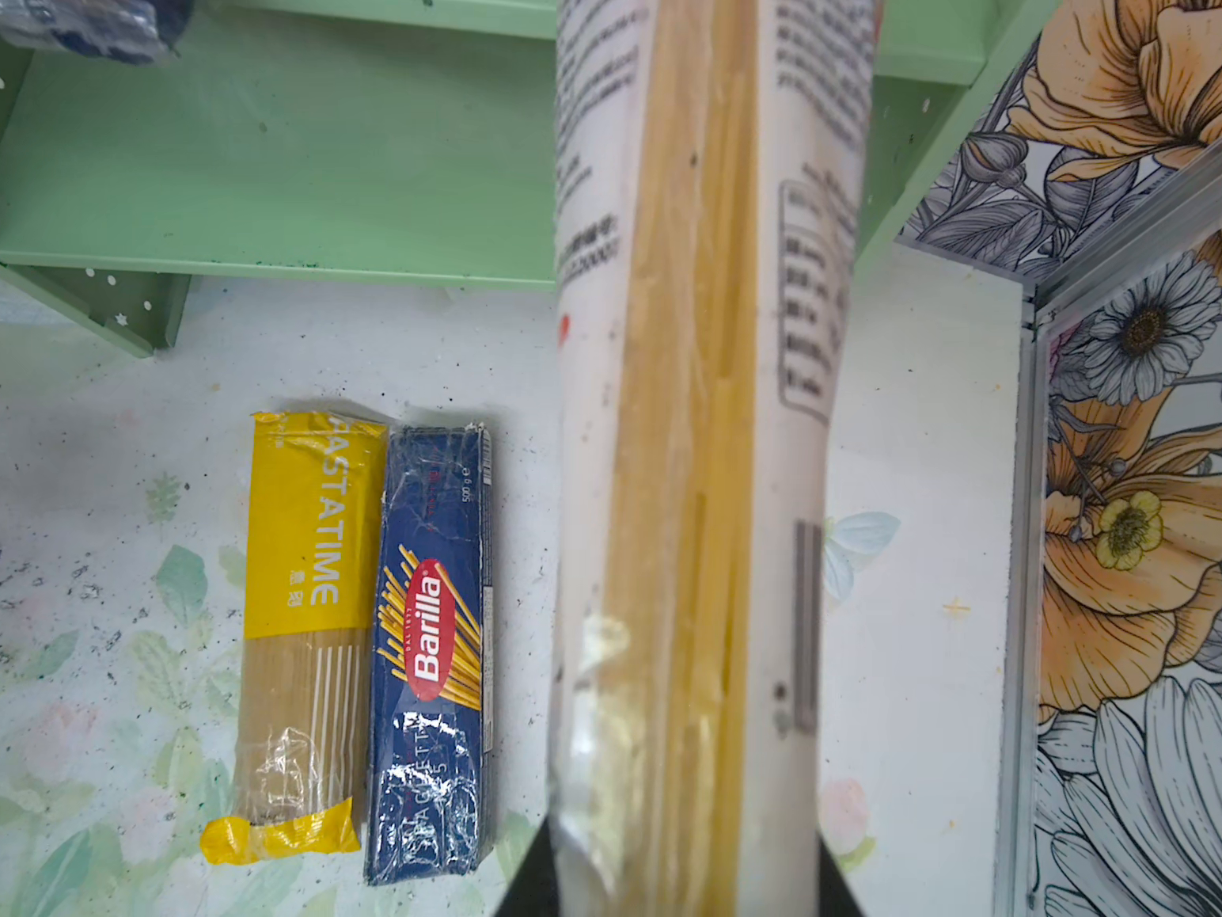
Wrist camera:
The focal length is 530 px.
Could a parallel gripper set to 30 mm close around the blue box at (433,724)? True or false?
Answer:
false
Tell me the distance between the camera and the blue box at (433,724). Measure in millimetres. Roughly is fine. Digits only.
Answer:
336
